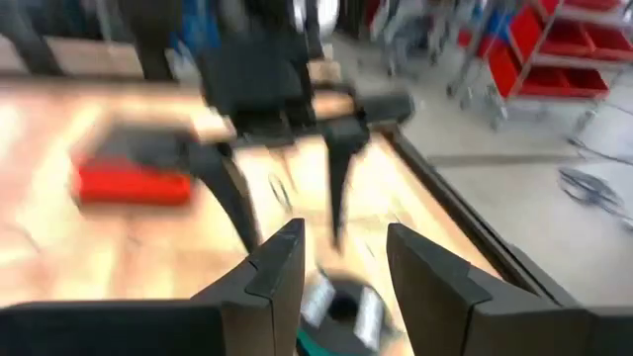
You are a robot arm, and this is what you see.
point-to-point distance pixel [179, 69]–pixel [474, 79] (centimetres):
316
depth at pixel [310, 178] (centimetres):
41
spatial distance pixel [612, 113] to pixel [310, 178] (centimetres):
465
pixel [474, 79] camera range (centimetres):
307
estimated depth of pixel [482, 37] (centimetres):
296
